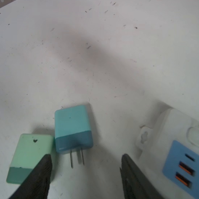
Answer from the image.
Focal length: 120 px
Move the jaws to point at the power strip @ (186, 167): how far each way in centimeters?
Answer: right 9.1 cm and down 2.1 cm
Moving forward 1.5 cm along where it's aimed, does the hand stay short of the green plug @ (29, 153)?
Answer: yes
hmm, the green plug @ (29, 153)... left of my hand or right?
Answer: left
